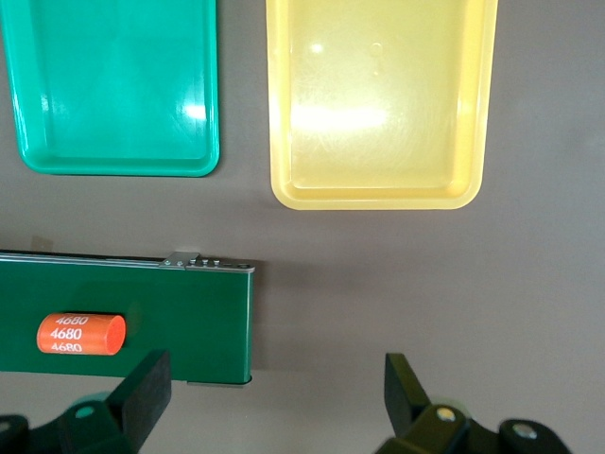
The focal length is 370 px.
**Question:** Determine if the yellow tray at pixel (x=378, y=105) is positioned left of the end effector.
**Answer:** no

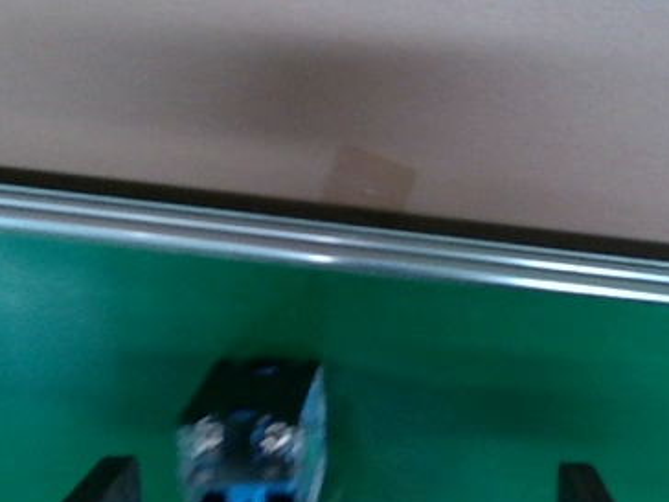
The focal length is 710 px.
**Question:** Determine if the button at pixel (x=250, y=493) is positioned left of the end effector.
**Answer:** yes

